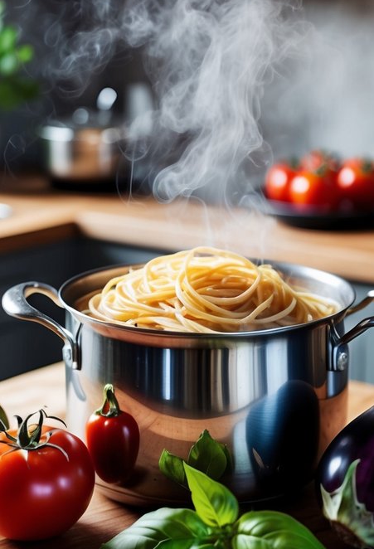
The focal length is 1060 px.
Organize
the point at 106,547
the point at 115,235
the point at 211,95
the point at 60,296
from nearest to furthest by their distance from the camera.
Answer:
the point at 106,547 → the point at 60,296 → the point at 115,235 → the point at 211,95

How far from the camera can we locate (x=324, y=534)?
1.08 meters

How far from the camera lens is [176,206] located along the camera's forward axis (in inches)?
110

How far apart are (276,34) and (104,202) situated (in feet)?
2.30

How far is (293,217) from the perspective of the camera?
2.50 m

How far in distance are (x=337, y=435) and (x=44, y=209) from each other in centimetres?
180

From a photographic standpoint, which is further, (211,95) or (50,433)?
(211,95)

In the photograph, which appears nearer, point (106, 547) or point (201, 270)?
point (106, 547)

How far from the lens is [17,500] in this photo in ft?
3.33

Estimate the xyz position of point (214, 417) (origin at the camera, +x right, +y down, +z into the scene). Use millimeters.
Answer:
(27, 139, 1051)

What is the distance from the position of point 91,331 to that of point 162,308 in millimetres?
107

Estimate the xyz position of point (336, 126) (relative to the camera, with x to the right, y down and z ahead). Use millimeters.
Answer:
(424, -420, 2983)

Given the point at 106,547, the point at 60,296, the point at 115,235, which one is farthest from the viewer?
the point at 115,235

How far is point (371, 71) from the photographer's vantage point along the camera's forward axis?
9.44ft

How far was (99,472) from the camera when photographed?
1.12m

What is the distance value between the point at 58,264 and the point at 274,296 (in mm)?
1569

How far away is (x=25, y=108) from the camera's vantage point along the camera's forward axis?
3.34 m

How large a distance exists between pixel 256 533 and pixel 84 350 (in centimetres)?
29

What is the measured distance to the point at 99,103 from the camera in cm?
317

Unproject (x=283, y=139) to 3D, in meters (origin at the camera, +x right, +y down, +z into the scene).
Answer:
(0.28, -0.40, 3.09)

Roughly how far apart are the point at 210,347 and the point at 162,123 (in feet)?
7.18

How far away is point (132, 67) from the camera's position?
10.8 feet

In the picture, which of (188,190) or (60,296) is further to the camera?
(188,190)
